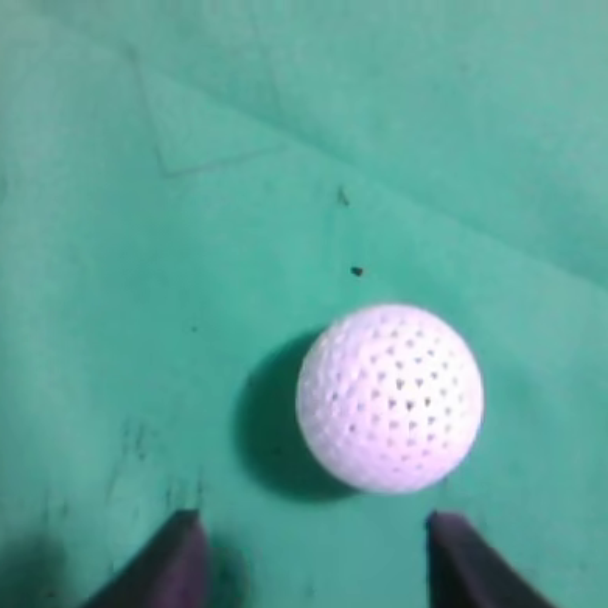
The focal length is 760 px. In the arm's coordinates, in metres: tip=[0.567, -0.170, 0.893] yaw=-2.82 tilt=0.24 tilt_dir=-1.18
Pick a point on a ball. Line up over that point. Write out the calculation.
Ball: pixel (391, 397)
Spot straight below the gripper: (308, 437)
Offset right in the picture ≈ 0.017 m
Offset up in the picture ≈ 0.010 m
Picture right, in the arm's axes = (cos(yaw), sin(yaw)) = (cos(-2.82), sin(-2.82)) = (-0.949, -0.316)
Picture up, in the arm's axes = (-sin(yaw), cos(yaw)) = (0.316, -0.949)
Move = offset right × picture right + offset up × picture up = 0.017 × (-0.949, -0.316) + 0.010 × (0.316, -0.949) = (-0.013, -0.015) m
Target = tip + move = (0.567, -0.170) + (-0.013, -0.015) = (0.554, -0.185) m
Length of the move = √((-0.013)² + (-0.015)²) = 0.01985 m
Lined up already (within 0.02 m)? 0.01985 < 0.02, so yes
